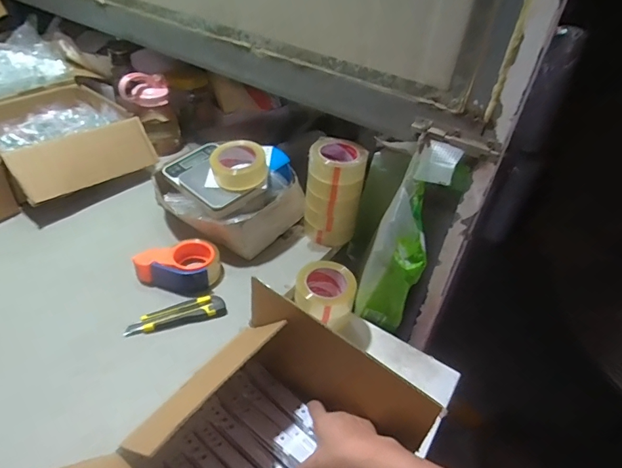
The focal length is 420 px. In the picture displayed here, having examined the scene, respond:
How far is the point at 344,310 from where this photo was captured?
0.758 m

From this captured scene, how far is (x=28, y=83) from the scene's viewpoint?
1.099 m

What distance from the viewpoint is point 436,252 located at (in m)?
0.855

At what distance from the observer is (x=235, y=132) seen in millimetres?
1308

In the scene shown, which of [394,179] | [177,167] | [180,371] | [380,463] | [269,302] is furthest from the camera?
[177,167]

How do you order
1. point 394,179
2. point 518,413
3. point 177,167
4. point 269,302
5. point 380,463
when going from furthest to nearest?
point 518,413
point 177,167
point 394,179
point 269,302
point 380,463

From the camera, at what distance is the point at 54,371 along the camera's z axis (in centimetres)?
64.0

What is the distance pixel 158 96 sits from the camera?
1.071 m

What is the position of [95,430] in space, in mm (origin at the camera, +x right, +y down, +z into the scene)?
(-305, 277, 588)

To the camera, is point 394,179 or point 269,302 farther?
point 394,179

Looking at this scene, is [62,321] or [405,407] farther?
[62,321]

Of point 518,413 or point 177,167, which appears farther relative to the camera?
point 518,413

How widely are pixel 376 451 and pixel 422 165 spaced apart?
458 mm

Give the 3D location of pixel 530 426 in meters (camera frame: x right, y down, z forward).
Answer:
(0.624, 0.547, 1.181)

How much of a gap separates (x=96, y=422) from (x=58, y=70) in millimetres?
988

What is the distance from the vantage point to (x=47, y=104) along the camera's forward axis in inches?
42.64

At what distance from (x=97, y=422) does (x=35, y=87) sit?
0.943 m

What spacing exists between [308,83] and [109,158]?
49.0cm

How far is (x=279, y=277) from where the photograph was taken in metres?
0.821

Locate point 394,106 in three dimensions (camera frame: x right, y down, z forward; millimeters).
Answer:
(149, -228, 741)

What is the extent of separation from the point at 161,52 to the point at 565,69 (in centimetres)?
199.7

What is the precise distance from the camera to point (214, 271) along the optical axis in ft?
2.591

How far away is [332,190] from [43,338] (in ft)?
1.845
